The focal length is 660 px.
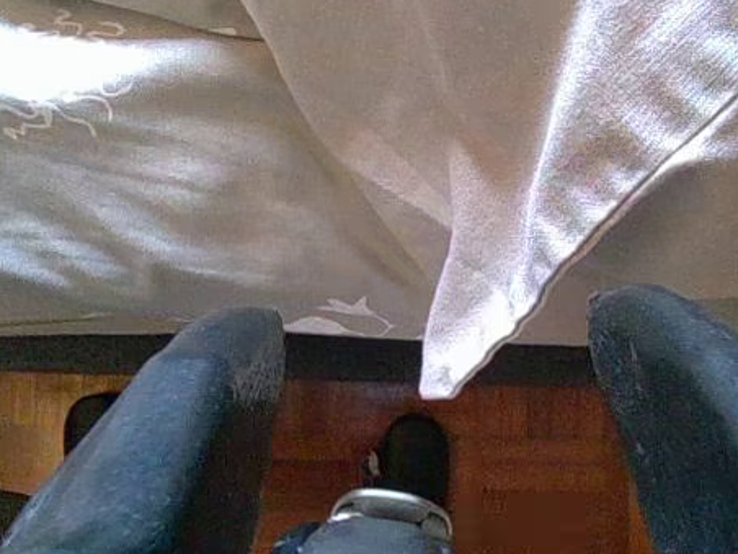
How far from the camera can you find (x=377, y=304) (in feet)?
0.976

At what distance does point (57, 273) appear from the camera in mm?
295

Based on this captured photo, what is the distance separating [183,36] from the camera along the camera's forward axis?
241mm

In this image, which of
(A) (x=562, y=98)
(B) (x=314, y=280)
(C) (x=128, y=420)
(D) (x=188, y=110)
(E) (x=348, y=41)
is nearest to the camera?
(C) (x=128, y=420)

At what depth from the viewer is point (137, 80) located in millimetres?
246

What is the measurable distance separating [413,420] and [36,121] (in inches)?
18.89

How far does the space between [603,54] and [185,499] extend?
0.105m

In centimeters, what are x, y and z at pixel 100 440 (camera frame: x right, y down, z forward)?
(-2.6, 1.6, 6.5)

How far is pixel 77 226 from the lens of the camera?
27.6 cm

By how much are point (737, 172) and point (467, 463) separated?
1.955ft

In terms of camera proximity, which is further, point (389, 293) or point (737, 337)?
point (389, 293)

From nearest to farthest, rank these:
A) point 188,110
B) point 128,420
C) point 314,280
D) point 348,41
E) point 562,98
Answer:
point 128,420 < point 562,98 < point 348,41 < point 188,110 < point 314,280

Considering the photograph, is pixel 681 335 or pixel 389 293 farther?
pixel 389 293

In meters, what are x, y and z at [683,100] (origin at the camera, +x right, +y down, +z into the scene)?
(0.055, -0.031, 0.111)

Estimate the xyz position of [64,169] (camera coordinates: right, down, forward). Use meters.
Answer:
(-0.118, -0.042, 0.264)

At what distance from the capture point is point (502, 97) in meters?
0.148

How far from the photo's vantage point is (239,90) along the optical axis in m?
0.243

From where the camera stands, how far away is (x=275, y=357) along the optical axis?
0.099m

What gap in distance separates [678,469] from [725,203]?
0.254 ft

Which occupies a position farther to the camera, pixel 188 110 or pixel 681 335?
pixel 188 110

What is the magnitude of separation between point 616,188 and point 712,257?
0.037 metres

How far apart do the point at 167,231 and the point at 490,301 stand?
155 mm

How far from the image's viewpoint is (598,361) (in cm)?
10.4
